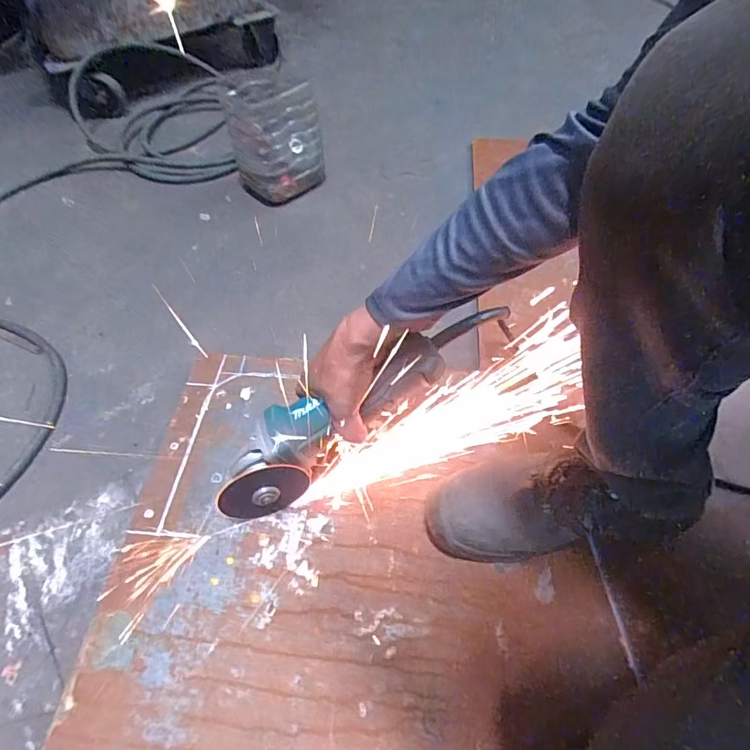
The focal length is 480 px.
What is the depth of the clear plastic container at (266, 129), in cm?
94.8
